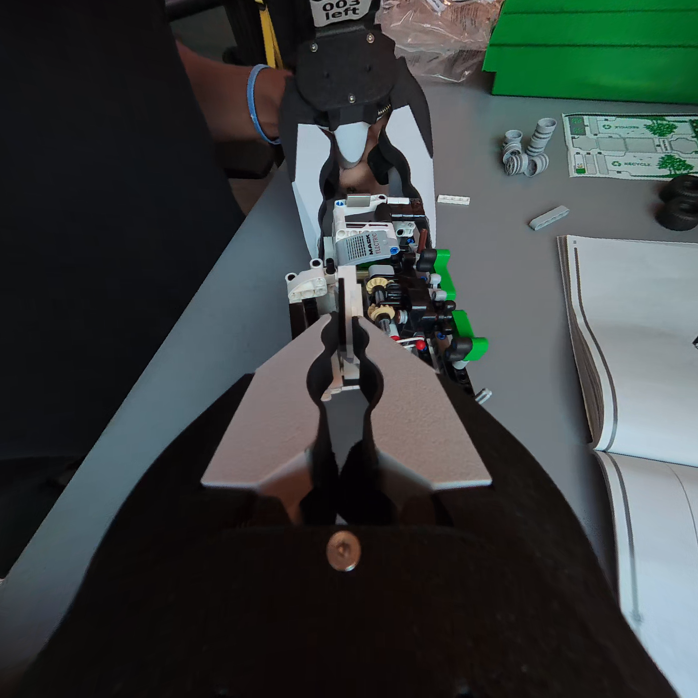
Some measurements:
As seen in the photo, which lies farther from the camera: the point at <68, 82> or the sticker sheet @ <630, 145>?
the sticker sheet @ <630, 145>

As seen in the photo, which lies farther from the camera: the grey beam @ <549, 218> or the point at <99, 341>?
the grey beam @ <549, 218>

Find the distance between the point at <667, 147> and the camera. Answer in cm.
approx. 30.8 cm

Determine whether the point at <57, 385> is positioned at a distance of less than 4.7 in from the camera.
nope

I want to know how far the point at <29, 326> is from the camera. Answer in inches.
approx. 7.5 in

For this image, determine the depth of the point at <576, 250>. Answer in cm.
approx. 25.2 cm

